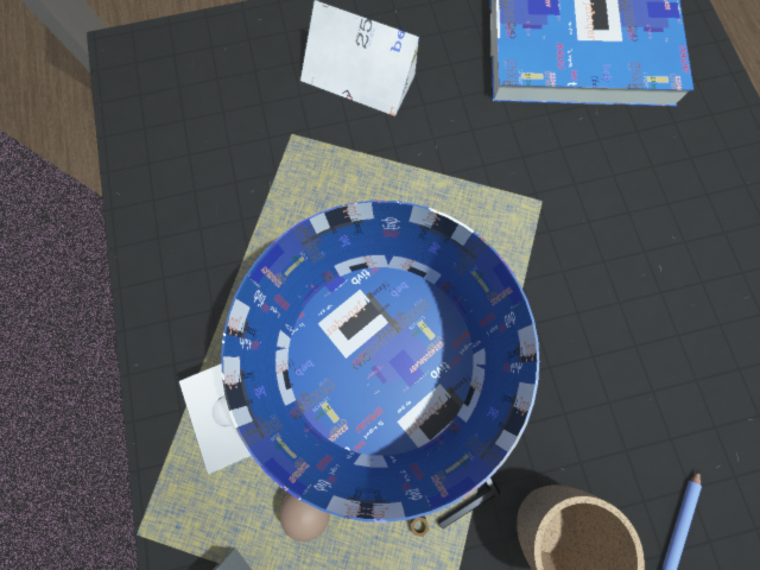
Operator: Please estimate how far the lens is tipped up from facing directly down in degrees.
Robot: 13°
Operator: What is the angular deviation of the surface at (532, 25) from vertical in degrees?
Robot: 90°
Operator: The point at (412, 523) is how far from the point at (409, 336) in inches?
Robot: 7.0 inches
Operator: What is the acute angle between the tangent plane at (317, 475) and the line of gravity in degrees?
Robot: 8°
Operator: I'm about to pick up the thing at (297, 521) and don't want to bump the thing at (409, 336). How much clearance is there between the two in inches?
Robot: 1.2 inches
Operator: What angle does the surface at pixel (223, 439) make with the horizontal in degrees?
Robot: 0°
